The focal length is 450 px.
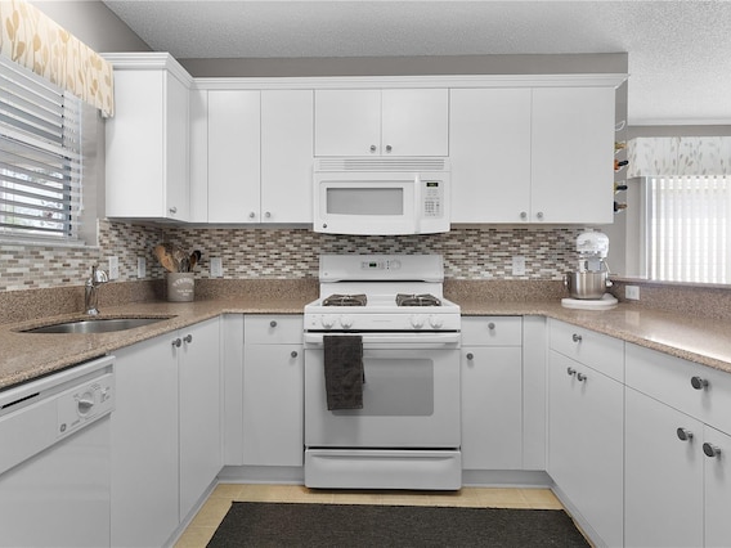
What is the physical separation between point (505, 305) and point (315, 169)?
1.31 m

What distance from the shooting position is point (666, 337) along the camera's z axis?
1368 millimetres

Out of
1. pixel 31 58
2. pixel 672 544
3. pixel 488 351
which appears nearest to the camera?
pixel 672 544

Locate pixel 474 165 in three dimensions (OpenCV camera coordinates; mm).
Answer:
(616, -615, 2550)

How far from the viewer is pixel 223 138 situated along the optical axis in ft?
8.59

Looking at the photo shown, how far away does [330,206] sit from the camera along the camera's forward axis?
99.9 inches

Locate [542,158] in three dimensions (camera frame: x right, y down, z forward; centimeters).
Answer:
(100, -65, 254)

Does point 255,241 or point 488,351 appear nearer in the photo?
point 488,351

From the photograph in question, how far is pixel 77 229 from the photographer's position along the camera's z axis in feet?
7.35

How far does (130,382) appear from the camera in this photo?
143cm

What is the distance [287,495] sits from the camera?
225 cm

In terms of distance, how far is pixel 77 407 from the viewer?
1.15 m

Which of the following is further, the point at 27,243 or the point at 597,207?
the point at 597,207

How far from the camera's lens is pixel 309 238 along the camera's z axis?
2.90 m

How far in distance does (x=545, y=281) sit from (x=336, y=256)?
4.32ft

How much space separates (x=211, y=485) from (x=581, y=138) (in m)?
2.71

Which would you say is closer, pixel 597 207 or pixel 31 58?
pixel 31 58

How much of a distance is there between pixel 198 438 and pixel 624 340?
176 centimetres

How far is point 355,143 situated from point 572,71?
4.91 ft

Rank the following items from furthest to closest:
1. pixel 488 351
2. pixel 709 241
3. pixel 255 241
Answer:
pixel 709 241 > pixel 255 241 > pixel 488 351

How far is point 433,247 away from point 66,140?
6.62 feet

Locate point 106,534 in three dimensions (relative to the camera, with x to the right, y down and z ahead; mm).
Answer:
(-731, 735, 1289)

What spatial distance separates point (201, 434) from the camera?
2.05 meters
